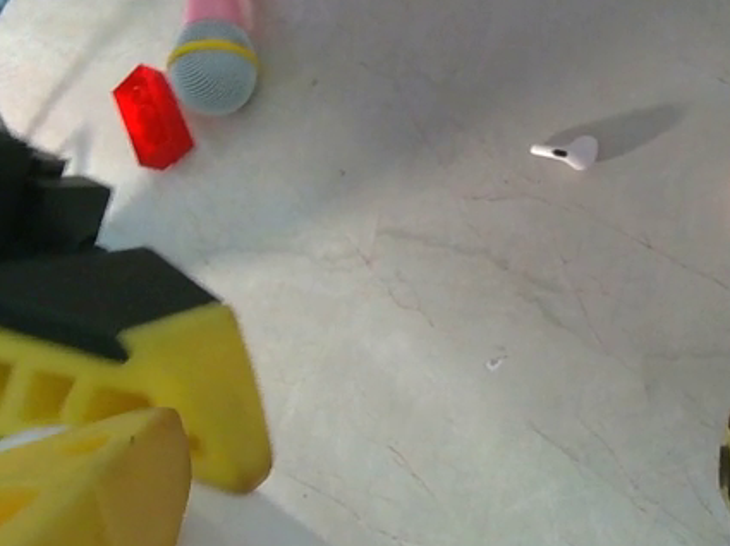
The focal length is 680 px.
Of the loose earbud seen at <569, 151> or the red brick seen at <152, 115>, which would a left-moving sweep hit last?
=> the red brick
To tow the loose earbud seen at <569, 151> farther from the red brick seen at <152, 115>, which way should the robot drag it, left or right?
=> right
